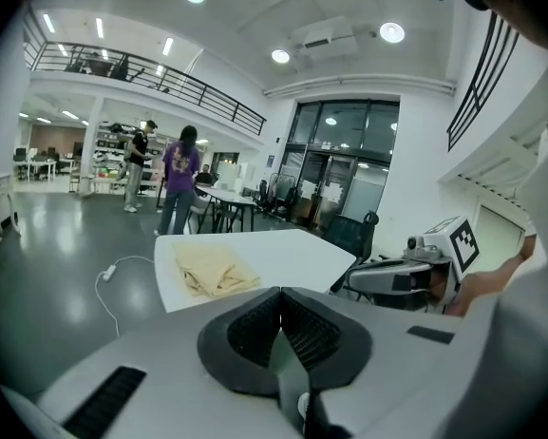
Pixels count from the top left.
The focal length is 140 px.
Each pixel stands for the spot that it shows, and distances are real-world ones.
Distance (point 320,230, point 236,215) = 9.6 ft
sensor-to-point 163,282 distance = 1.2 ft
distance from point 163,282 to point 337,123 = 18.0 ft
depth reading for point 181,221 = 6.0 ft
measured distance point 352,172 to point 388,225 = 5.8 ft
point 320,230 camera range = 14.4 ft
